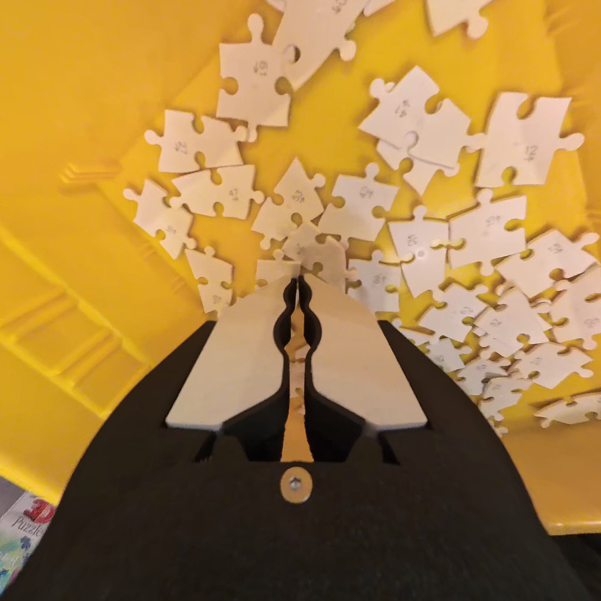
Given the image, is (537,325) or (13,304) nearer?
(13,304)

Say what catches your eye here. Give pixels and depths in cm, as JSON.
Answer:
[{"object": "printed puzzle box", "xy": [11, 546], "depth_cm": 36.1}, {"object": "yellow bin", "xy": [66, 151], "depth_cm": 9.9}]

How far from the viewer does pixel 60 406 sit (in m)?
0.095

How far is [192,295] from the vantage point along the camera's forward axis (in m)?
0.159

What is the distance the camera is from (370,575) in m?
0.040

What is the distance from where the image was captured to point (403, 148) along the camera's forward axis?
0.107 metres

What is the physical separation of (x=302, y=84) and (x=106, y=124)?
75 millimetres

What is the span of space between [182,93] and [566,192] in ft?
0.522

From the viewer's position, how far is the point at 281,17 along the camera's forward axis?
9.3 cm

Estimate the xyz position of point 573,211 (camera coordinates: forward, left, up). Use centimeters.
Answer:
(11.0, -11.1, 3.7)

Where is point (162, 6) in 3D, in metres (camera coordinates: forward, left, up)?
(0.074, 0.038, 0.081)

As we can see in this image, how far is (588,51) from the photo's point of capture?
0.260 feet

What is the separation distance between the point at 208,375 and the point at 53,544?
3.9 centimetres

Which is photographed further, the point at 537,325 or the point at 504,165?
the point at 537,325

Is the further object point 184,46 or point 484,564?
point 184,46

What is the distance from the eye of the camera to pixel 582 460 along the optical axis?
15.1 cm

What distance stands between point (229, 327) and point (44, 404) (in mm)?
68

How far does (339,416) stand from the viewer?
6.6 centimetres
